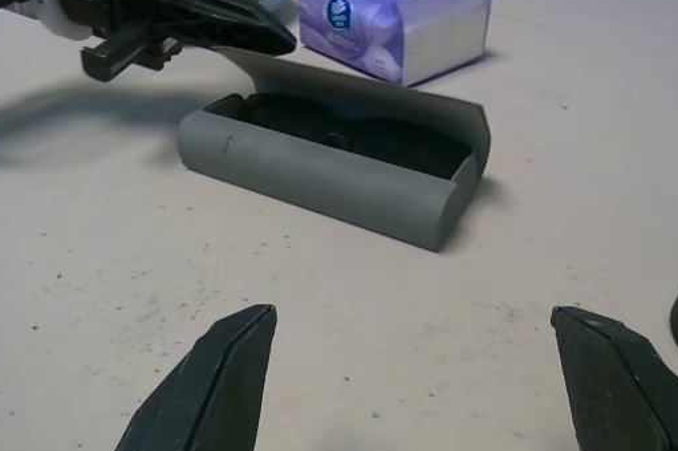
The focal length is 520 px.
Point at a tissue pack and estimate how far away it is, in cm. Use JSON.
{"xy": [405, 21], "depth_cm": 34.4}
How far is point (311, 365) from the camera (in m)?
0.188
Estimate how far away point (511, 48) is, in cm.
44.2
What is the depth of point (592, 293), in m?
0.221
